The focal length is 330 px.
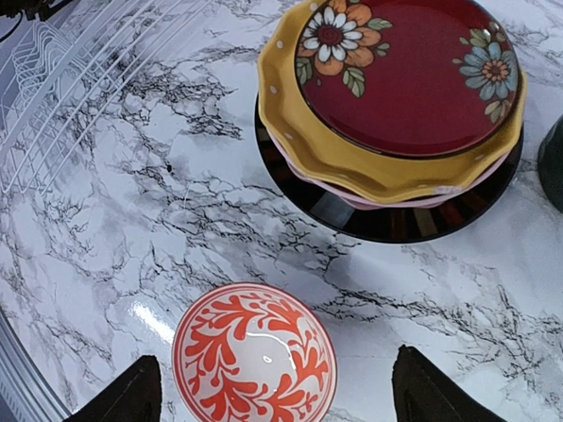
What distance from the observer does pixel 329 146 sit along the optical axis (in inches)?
8.39

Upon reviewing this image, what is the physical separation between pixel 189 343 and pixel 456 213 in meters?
0.210

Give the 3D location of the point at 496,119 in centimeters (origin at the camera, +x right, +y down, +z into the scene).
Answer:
(13.4, -5.6, 16.7)

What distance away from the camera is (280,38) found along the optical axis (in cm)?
23.2

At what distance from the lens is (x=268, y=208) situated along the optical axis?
273 millimetres

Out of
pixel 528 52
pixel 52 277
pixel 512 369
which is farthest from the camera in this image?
pixel 52 277

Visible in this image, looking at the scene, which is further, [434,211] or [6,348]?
[6,348]

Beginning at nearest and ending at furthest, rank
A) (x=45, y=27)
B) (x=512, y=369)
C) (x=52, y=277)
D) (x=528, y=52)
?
1. (x=512, y=369)
2. (x=528, y=52)
3. (x=52, y=277)
4. (x=45, y=27)

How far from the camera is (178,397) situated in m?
0.257

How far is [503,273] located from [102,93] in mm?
492

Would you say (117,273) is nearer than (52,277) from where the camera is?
Yes

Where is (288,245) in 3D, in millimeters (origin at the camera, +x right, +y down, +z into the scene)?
(6, 28, 261)

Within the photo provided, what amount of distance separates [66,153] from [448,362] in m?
0.489

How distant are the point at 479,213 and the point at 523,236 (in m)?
0.059

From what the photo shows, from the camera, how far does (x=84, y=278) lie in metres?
0.316

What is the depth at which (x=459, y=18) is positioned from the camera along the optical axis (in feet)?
0.623

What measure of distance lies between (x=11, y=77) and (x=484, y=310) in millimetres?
845

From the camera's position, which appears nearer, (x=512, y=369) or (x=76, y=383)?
(x=512, y=369)

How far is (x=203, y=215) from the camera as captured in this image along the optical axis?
28.9cm

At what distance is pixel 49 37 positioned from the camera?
0.493 meters

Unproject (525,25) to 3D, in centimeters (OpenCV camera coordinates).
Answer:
(26.0, -19.4, 23.8)

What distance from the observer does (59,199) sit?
35.5 cm

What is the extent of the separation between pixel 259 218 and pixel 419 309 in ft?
0.488
